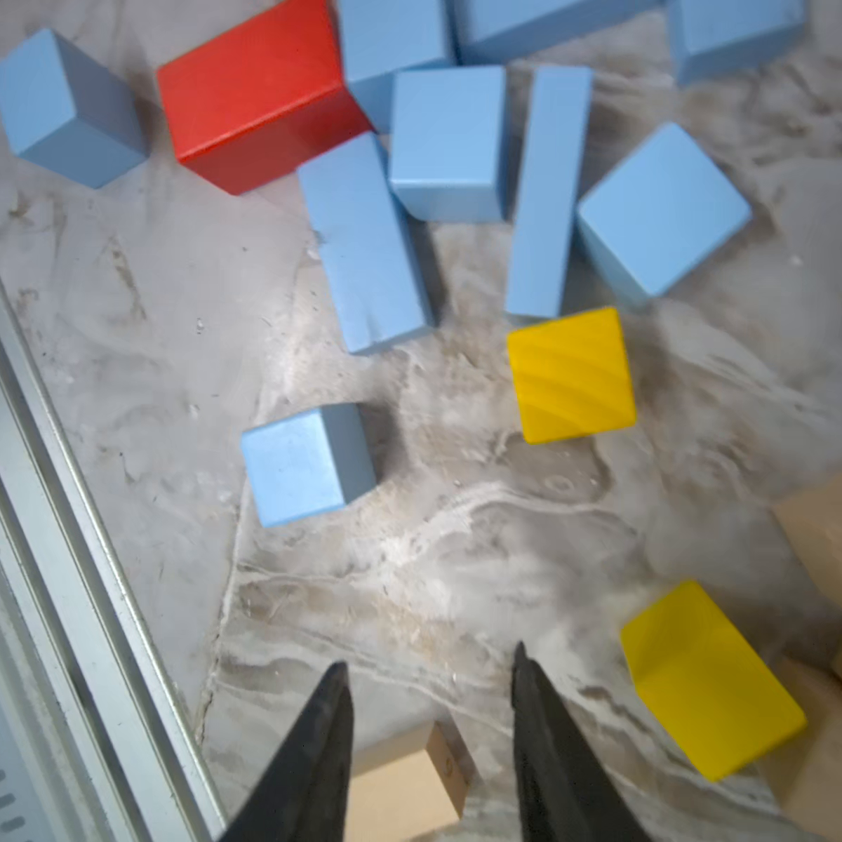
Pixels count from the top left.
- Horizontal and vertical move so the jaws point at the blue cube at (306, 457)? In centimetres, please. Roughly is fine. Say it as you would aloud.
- left: four centimetres, up: one centimetre
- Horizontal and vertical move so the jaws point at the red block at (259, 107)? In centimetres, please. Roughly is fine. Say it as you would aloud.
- left: five centimetres, up: ten centimetres
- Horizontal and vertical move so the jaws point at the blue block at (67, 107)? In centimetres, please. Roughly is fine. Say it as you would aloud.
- left: twelve centimetres, up: ten centimetres
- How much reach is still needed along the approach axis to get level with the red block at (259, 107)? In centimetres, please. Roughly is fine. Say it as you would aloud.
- ten centimetres
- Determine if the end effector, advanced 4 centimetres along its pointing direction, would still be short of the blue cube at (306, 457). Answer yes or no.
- yes
